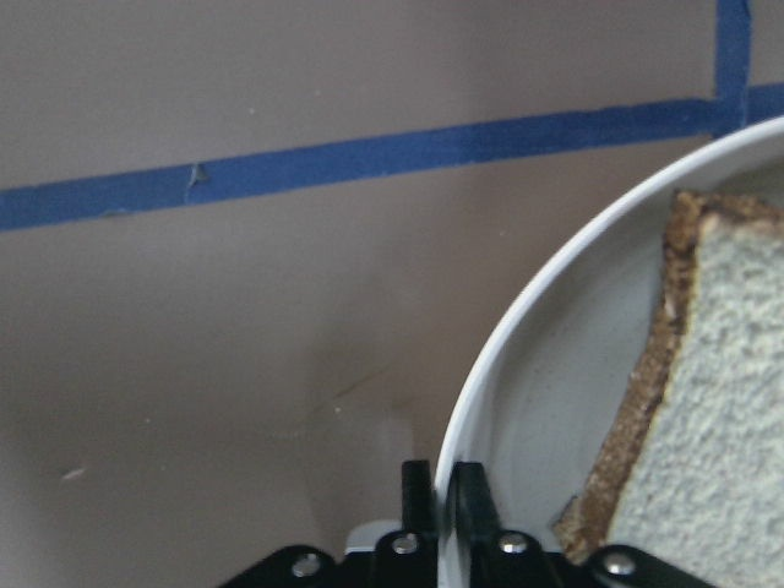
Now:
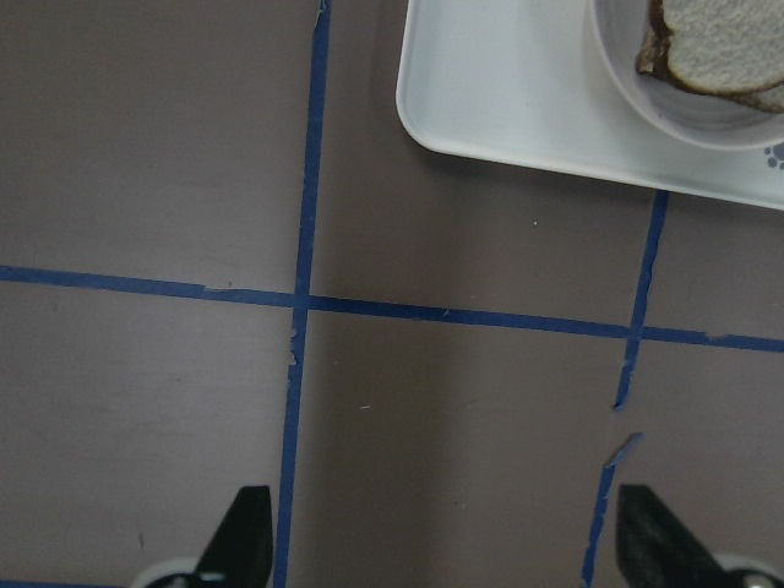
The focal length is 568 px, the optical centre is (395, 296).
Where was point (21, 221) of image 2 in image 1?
out of view
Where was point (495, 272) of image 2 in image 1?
[299, 18]
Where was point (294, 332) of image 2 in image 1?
out of view
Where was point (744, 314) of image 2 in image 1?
out of view
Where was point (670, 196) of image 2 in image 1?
out of view
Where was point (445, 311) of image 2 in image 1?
[193, 169]
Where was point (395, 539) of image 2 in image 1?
out of view
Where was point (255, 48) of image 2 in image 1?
out of view
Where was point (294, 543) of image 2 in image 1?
out of view
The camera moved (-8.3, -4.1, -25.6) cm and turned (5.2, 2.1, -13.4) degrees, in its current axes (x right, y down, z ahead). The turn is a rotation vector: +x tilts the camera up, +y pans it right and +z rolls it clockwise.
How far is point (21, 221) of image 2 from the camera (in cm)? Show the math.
Same point in image 1: out of view, so can't triangulate
Depth ≈ 36.3 cm
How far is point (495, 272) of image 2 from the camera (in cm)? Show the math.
Same point in image 1: (299, 18)
Lens distortion: small
Without the rotation = (299, 18) rotated by (-5.2, -2.1, 13.4) degrees = (341, 62)
Disparity in y = 62 − 272 = -210 px
Pixels from centre = 62 − 296 = -234 px
Depth = (focal length × move down − pixels from centre × move ahead) / disparity = (568 × (-4.1) − (-234) × (-25.6)) / (-210) = (-2328.8 − 5990.4) / (-210) = -8319.2 / (-210) = 39.6 cm
